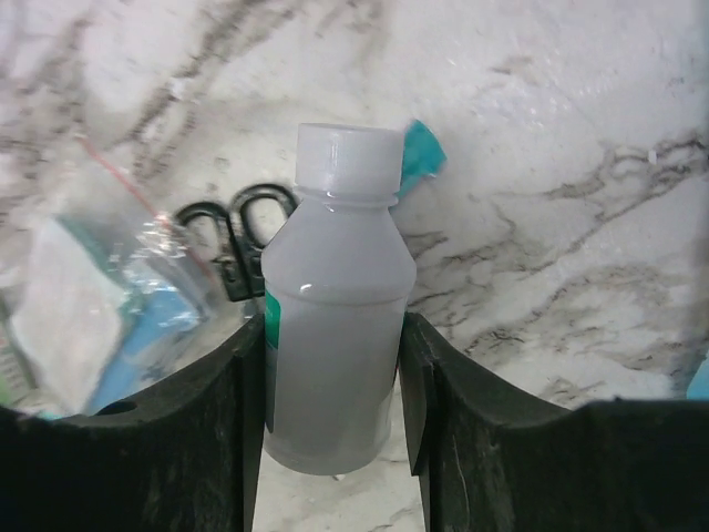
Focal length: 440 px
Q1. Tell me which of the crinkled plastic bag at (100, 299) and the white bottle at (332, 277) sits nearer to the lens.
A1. The white bottle.

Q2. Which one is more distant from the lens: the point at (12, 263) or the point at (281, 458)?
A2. The point at (12, 263).

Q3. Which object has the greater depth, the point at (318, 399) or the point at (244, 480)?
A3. The point at (318, 399).

